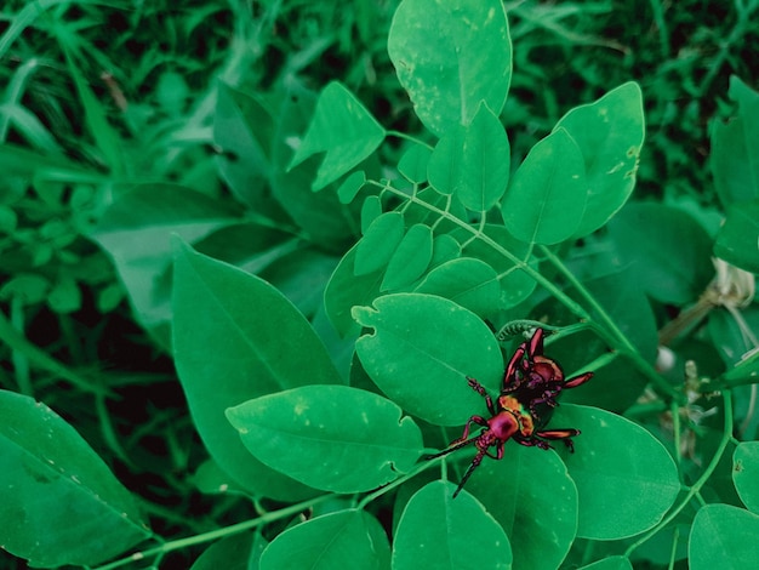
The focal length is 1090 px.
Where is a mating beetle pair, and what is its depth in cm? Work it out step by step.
Pixel: (519, 406)
Opposite edges: (454, 496), (557, 363)
Apparent size = √((557 − 454)² + (496 − 363)²) = 168 px
Physical size ≈ 3.8 cm
Depth = focal length × physical size ÷ apparent size = 1090 × 3.8 ÷ 168 = 24.7 cm
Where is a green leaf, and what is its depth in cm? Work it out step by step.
Pixel: (239, 357)
Opposite edges: (212, 260), (273, 497)
Apparent size = √((273 − 212)² + (497 − 260)²) = 245 px
Physical size ≈ 5.9 cm
Depth = focal length × physical size ÷ apparent size = 1090 × 5.9 ÷ 245 = 26.2 cm
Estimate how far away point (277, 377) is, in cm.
26.6
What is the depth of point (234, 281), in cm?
25.8
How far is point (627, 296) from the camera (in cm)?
31.7
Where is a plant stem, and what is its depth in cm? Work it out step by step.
Pixel: (701, 478)
Opposite edges: (628, 557), (731, 394)
Apparent size = √((731 − 628)² + (557 − 394)²) = 193 px
Physical size ≈ 4.1 cm
Depth = focal length × physical size ÷ apparent size = 1090 × 4.1 ÷ 193 = 23.2 cm
